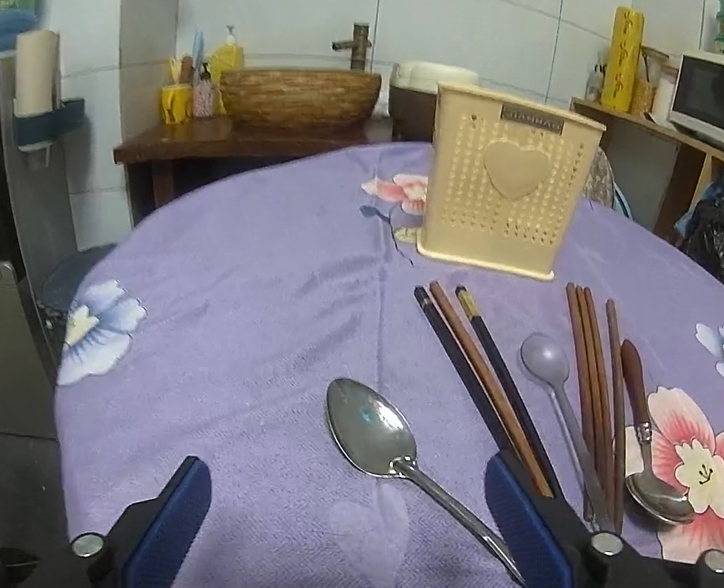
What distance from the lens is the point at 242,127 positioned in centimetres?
90.1

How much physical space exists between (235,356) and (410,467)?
0.391 feet

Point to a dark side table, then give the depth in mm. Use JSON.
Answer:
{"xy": [223, 140], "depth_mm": 795}

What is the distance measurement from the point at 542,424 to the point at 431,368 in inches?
2.90

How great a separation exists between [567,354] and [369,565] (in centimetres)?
20.8

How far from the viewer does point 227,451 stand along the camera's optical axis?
0.18 meters

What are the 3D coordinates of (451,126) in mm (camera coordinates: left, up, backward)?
(-70, 133, -313)

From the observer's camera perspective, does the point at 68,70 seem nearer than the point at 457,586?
No

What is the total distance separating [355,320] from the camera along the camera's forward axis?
0.920 ft

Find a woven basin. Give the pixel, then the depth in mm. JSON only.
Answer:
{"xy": [300, 96], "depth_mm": 800}

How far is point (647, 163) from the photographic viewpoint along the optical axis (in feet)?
3.62

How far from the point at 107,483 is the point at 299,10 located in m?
1.28

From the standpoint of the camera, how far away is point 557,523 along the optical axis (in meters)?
0.07

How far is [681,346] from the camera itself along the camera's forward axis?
1.016 feet

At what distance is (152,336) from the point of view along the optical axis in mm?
244

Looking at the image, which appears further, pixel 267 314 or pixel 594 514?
pixel 267 314

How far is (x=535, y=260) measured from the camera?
36.5cm

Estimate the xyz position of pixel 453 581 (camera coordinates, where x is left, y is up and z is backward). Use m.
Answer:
(-0.038, -0.112, -0.138)

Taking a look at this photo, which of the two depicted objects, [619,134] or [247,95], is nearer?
[247,95]
